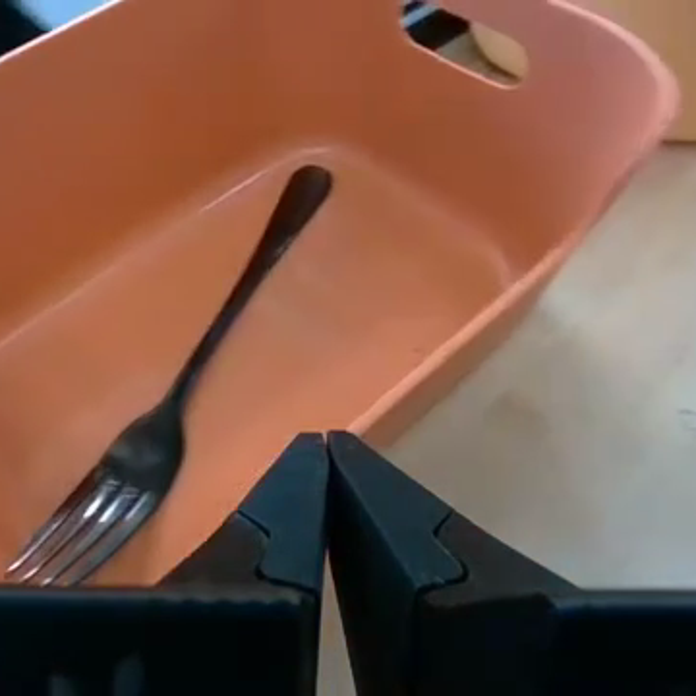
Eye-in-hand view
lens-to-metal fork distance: 18 cm
